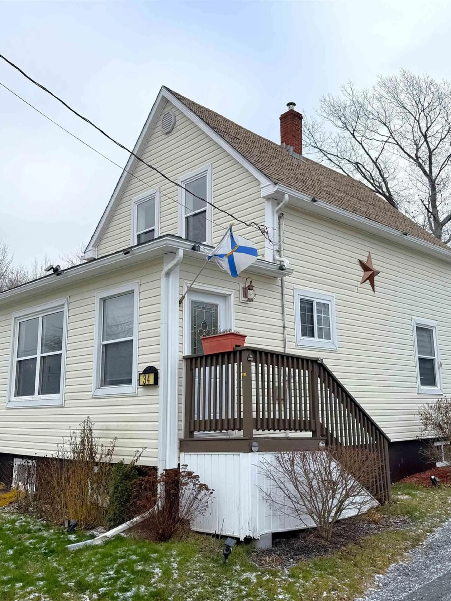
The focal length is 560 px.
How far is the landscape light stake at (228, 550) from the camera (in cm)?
580.1
